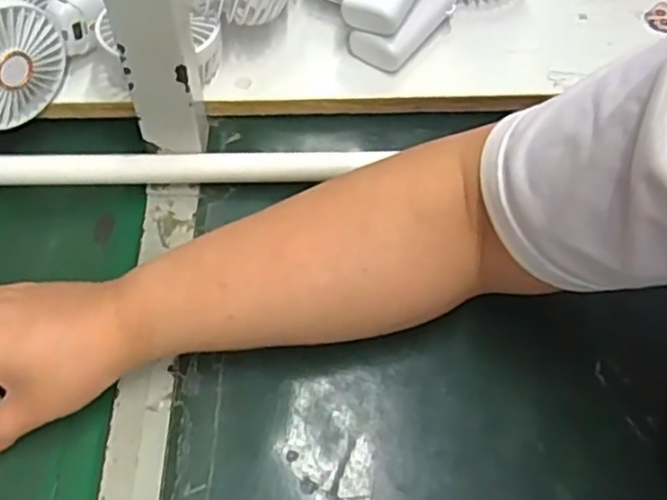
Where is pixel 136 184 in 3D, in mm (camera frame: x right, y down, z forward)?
(-137, -46, 468)

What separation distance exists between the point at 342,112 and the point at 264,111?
58 millimetres

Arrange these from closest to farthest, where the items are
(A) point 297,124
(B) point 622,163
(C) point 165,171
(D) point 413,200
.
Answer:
(B) point 622,163, (D) point 413,200, (C) point 165,171, (A) point 297,124

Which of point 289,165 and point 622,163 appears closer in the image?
point 622,163

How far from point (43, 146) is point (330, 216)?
225 millimetres

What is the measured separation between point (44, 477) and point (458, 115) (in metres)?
0.36

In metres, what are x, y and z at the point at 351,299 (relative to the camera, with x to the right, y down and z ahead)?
(0.009, 0.025, 0.378)

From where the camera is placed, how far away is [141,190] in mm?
470

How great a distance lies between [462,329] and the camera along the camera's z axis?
0.42 meters

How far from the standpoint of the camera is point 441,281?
381 mm

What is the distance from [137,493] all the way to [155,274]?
0.11 meters

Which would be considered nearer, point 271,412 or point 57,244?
point 271,412

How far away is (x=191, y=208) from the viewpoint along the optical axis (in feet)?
1.53

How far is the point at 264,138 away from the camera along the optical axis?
0.50 meters

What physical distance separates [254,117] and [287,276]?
176mm

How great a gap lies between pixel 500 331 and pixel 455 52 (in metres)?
0.22

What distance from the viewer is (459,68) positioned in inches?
20.03

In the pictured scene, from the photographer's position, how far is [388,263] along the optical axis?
37.5 cm

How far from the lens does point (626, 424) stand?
0.40 m

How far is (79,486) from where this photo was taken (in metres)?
0.38

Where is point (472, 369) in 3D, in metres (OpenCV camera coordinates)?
(0.079, 0.066, 0.411)

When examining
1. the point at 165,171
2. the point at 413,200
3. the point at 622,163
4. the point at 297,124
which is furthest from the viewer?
the point at 297,124

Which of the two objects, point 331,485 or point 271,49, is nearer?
point 331,485
